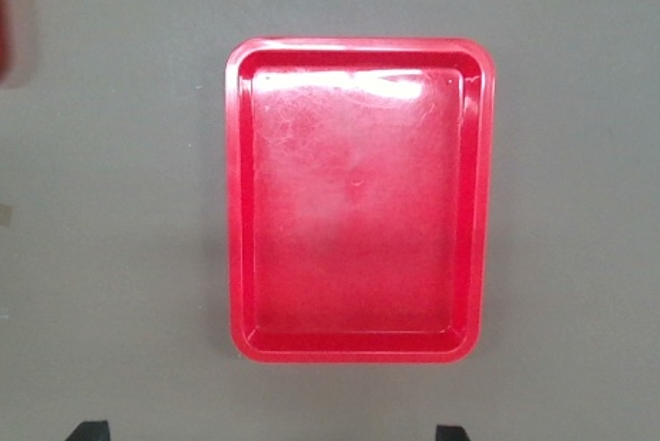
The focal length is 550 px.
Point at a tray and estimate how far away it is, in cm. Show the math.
Pixel: (359, 137)
Endpoints: (360, 39), (360, 361)
Size in the image = 361 - 39 = 322 px
Real size ≈ 32.8 cm
Distance = focal length × real size / size in the image = 550 × 32.8 / 322 = 56.0 cm
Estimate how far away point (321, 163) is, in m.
0.579
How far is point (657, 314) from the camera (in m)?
0.611
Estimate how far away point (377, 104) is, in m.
0.568
